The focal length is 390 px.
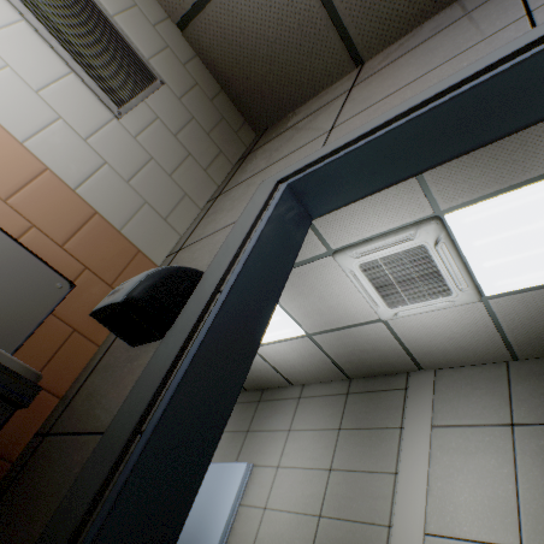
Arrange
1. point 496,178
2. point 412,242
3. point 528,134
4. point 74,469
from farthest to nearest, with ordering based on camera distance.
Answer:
point 412,242
point 496,178
point 528,134
point 74,469

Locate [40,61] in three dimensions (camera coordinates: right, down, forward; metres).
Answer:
(-1.03, -0.94, 1.89)

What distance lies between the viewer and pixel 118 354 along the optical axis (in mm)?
1488

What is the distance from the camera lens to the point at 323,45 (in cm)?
238

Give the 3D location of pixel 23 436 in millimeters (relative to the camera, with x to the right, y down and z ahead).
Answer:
(-886, 595, 1427)

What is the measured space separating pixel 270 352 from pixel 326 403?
1.02 meters

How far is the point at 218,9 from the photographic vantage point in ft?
8.08

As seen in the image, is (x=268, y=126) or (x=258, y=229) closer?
(x=258, y=229)

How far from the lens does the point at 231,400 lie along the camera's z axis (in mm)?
1144

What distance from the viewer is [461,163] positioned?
2.56 metres

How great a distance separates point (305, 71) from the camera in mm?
2526

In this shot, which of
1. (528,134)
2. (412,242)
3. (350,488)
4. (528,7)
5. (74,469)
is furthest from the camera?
(350,488)

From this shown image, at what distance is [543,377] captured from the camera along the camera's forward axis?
3428 millimetres

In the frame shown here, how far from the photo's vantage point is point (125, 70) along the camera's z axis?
2215 millimetres

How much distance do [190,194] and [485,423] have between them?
337 cm

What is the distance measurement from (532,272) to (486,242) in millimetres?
478

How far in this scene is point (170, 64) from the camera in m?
2.50

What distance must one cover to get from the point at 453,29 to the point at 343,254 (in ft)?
6.45

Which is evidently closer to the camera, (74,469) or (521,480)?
(74,469)

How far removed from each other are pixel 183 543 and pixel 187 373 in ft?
15.7

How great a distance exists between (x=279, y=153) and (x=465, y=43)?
97 cm

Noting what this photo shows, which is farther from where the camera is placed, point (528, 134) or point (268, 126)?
point (268, 126)

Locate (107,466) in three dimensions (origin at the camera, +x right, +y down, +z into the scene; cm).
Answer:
(-39, 46, 92)
